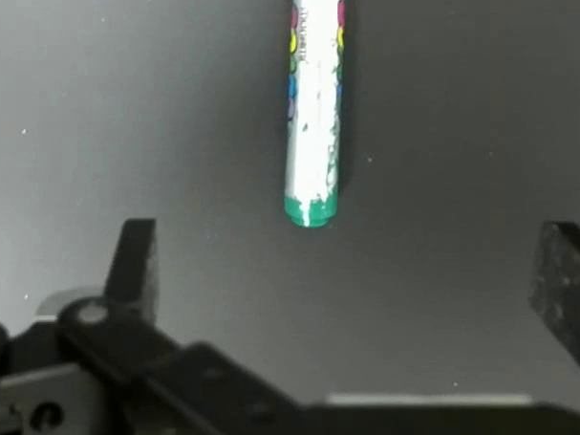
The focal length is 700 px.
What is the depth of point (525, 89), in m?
0.259
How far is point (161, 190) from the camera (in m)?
0.271
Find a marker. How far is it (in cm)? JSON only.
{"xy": [315, 83], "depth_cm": 24.0}
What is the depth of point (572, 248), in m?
0.143
